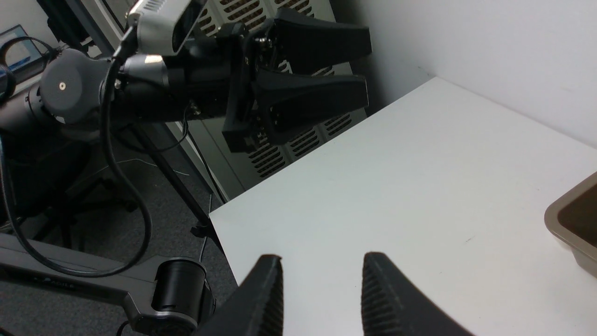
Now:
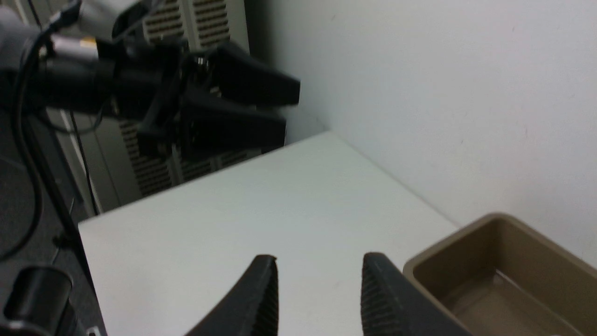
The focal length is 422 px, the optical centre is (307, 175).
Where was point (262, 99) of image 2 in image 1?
[335, 60]
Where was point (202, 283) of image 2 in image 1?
[325, 257]
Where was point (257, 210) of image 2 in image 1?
[368, 176]
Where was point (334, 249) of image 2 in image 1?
[458, 205]
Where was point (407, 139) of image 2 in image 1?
[529, 65]
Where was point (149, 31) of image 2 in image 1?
[229, 17]
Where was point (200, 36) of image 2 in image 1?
[279, 7]
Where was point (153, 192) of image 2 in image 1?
[270, 173]
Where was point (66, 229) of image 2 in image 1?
[200, 220]
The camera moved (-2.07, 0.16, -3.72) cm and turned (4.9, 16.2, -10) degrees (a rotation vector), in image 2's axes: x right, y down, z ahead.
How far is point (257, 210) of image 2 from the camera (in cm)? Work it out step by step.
In image 1: (368, 176)
Lens distortion: small
Without the rotation = (368, 176) rotated by (-4.9, -16.2, 10) degrees = (244, 212)
Disparity in x = 244 - 257 = -13 px
Pixels from centre = 244 - 307 = -63 px
Depth = (focal length × move right - pixels from centre × move ahead) / disparity = (422 × (-2.07) - (-63) × (-3.72)) / (-13) = (-873.54 - 234.36) / (-13) = -1107.9 / (-13) = 85.2 cm
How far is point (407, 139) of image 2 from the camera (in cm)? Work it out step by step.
In image 1: (529, 65)
Lens distortion: small
Without the rotation = (529, 65) rotated by (-4.9, -16.2, 10) degrees = (402, 138)
Disparity in x = 402 - 407 = -5 px, too small to triangulate
Depth by eye ≈ 84.7 cm
